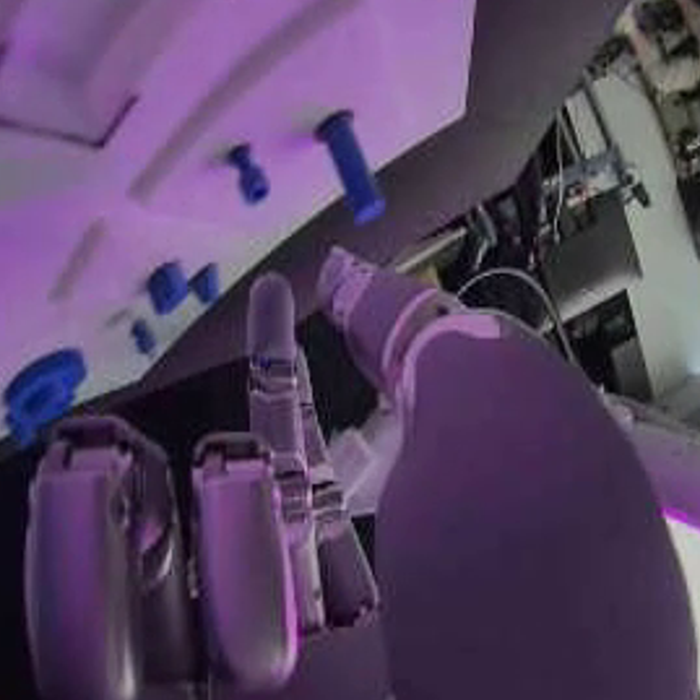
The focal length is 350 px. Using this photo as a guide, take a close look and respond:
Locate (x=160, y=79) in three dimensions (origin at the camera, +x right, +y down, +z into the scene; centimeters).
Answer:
(-5.9, -6.8, 9.1)

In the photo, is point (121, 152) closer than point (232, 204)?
Yes

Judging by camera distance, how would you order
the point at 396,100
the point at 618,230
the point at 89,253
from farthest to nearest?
the point at 618,230 → the point at 396,100 → the point at 89,253

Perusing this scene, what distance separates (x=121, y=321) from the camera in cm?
21.2

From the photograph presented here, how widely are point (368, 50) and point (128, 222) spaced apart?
0.384 ft

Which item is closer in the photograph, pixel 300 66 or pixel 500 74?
pixel 300 66

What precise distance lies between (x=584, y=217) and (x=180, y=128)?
5.467ft

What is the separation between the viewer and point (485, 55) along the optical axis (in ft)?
0.590

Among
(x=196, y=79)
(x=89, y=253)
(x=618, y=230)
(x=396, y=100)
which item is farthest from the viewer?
(x=618, y=230)

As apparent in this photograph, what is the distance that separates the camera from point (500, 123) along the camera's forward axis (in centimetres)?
29.5

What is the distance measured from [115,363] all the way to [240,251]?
0.140 m

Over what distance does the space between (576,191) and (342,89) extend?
161.3 cm

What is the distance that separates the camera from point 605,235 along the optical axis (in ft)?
4.174

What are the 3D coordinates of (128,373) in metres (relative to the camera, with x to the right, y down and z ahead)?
(-0.224, 0.012, 0.321)

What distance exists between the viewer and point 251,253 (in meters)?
0.264

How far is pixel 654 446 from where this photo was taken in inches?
13.30

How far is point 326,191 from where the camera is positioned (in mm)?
243

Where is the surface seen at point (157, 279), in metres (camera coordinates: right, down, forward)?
(-0.109, -0.034, 0.185)

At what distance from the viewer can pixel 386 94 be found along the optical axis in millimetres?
170

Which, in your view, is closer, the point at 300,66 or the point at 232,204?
the point at 300,66

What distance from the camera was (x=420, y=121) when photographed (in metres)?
0.217

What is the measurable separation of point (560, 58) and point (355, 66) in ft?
0.622

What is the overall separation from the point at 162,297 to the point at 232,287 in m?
0.129
